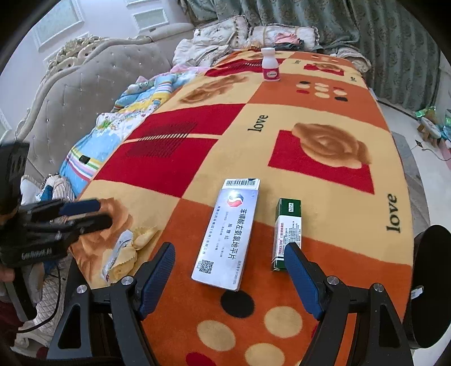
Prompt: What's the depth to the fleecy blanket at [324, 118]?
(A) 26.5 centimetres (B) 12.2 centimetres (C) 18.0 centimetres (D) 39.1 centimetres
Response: A

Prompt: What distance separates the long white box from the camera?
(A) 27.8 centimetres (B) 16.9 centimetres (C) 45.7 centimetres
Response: B

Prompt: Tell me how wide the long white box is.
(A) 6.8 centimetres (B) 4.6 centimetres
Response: B

